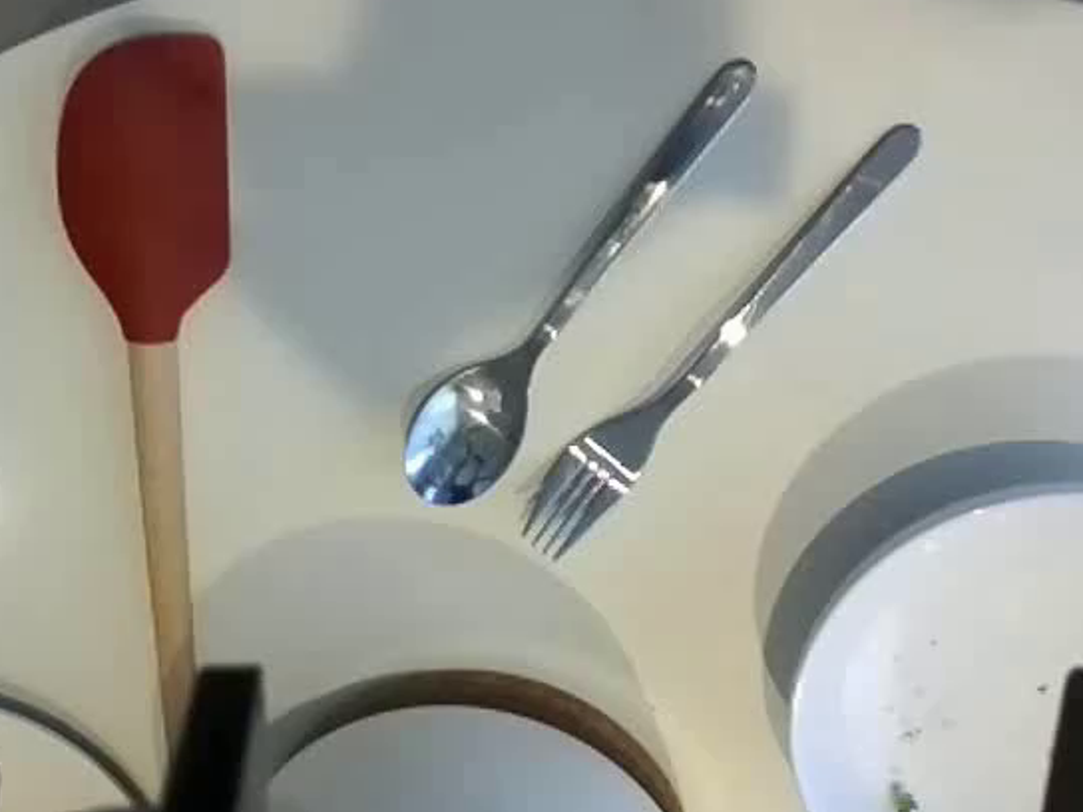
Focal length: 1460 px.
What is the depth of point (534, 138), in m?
0.508
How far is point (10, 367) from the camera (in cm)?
57.5
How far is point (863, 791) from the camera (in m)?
0.565
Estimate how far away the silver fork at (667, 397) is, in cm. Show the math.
Real span: about 19.4 cm
Opposite edges: (528, 537), (918, 148)
Apparent span = sqrt((918 - 528)^2 + (537 - 148)^2) = 551 px
Depth = focal length * real span / apparent span = 1460 * 19.4 / 551 = 51.4 cm
